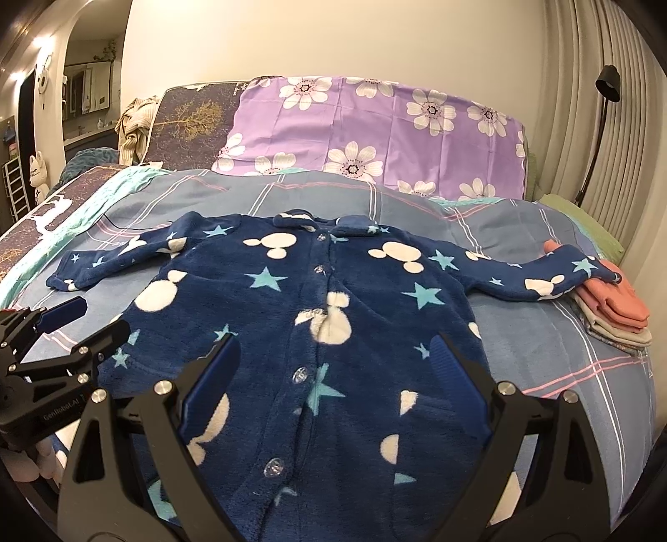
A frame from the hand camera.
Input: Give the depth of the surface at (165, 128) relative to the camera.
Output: 39.0 inches or so.
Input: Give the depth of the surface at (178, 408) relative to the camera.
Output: 2.4 inches or so.
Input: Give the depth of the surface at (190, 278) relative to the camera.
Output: 11.6 inches or so.
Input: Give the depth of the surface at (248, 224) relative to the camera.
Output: 17.7 inches or so.
